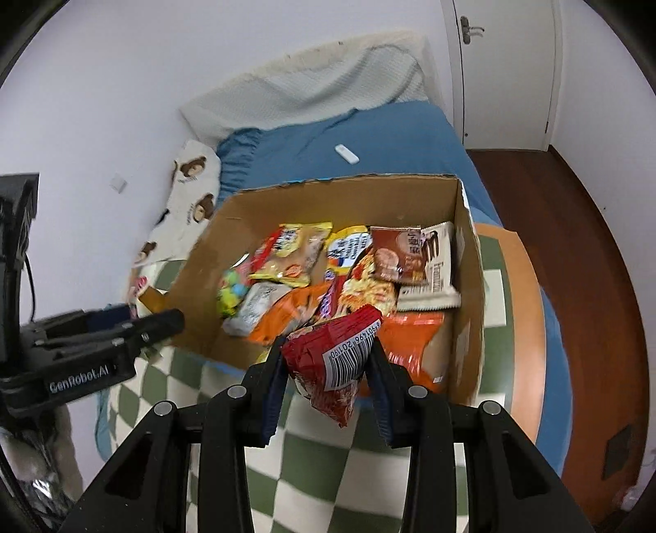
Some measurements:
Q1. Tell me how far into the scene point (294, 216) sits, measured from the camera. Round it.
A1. about 0.38 m

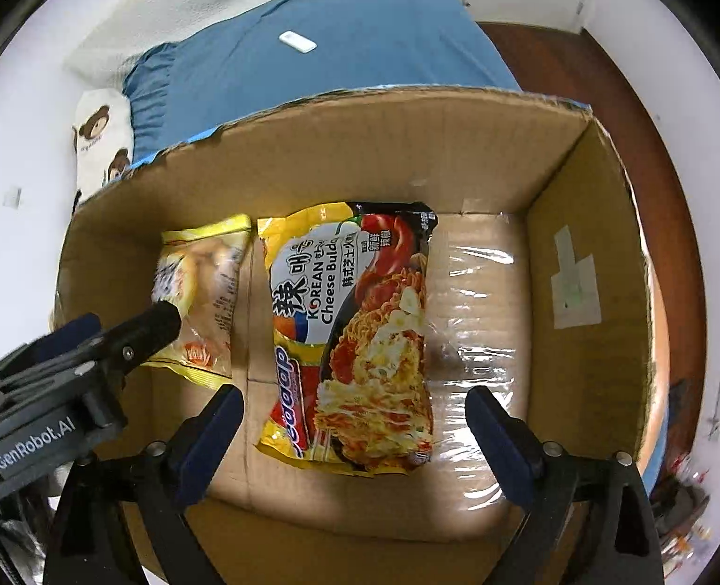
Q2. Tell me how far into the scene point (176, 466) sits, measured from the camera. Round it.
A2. about 0.06 m

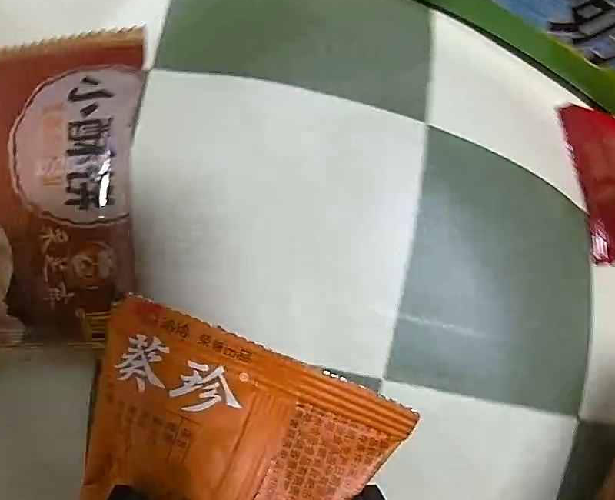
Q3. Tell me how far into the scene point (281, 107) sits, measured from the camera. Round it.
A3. about 0.12 m

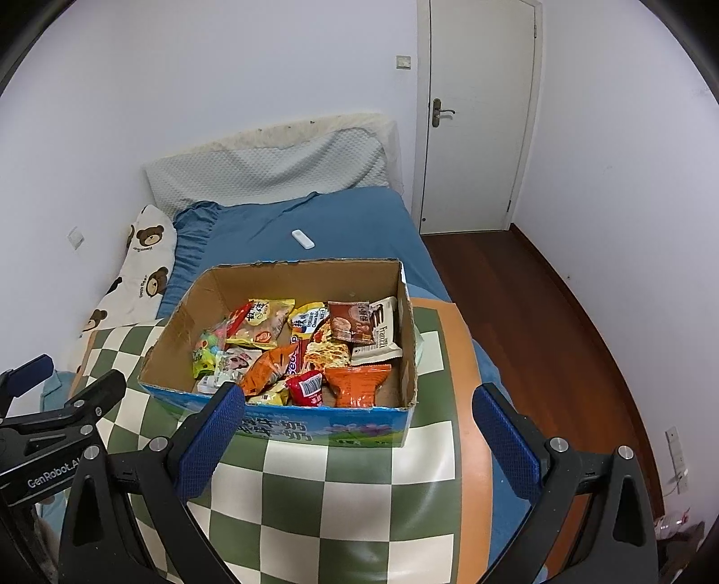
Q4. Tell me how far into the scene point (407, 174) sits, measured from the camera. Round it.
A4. about 1.68 m

